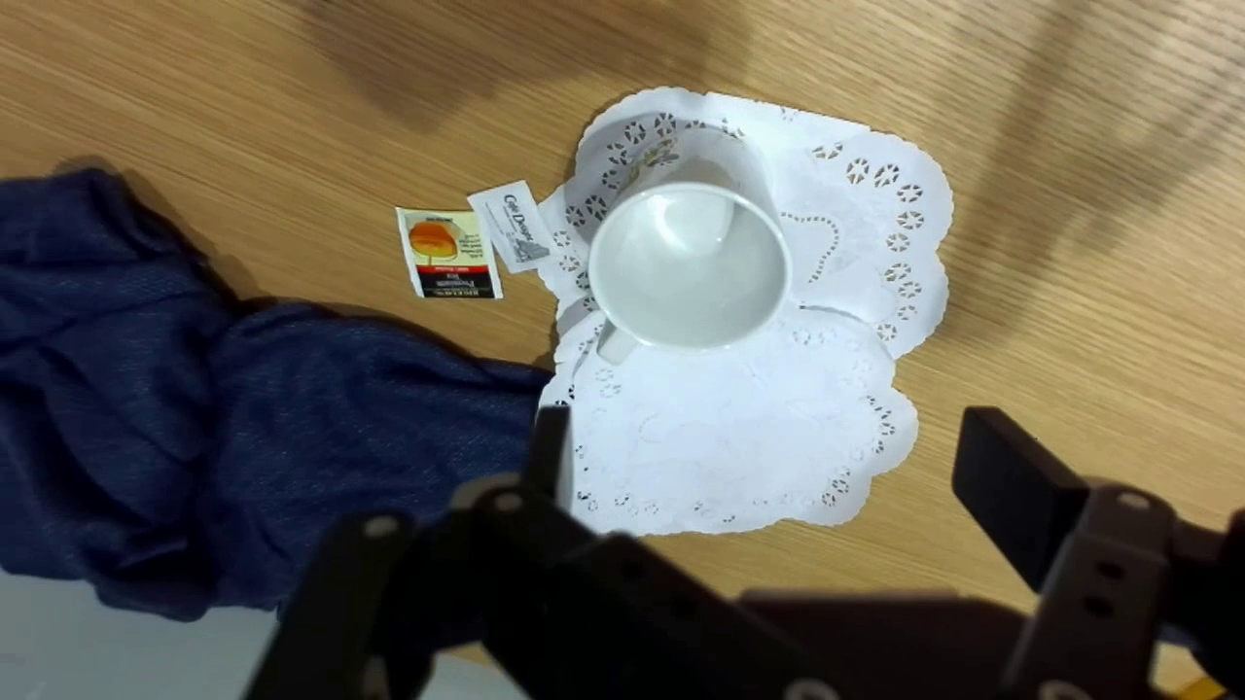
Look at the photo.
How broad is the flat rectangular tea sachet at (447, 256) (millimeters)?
56 mm
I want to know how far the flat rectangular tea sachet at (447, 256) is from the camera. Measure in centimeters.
44.6 cm
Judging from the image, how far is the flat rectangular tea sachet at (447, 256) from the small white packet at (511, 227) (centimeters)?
4.9 cm
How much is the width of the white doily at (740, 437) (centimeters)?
24.2 cm
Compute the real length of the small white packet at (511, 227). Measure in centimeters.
5.5 cm
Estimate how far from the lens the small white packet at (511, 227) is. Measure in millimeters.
427 mm
